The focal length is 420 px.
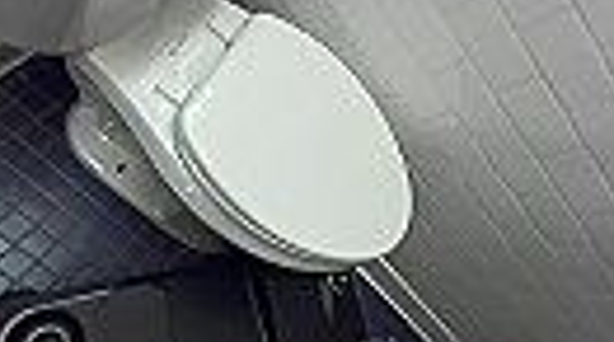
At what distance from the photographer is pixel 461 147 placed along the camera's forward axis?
817mm

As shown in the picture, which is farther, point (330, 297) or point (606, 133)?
point (330, 297)

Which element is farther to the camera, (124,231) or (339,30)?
(124,231)

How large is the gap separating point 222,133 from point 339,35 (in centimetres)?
32.4

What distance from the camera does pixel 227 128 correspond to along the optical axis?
1.981 feet

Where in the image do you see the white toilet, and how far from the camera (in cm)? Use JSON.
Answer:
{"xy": [142, 81], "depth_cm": 58.5}

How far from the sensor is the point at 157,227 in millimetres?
964

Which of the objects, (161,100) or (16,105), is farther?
(16,105)

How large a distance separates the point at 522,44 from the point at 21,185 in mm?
944

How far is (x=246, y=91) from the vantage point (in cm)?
63.9

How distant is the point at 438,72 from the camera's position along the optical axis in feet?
2.410

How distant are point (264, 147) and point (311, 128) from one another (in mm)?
102

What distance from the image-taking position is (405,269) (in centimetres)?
120.5

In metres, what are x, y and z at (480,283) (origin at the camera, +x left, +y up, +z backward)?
(-0.453, -0.294, -1.079)

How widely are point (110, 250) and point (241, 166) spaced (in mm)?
478

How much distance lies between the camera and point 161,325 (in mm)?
653

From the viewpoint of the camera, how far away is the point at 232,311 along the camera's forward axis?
76.4 cm

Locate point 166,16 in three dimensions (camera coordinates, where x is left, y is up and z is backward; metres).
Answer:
(0.208, 0.229, -0.636)
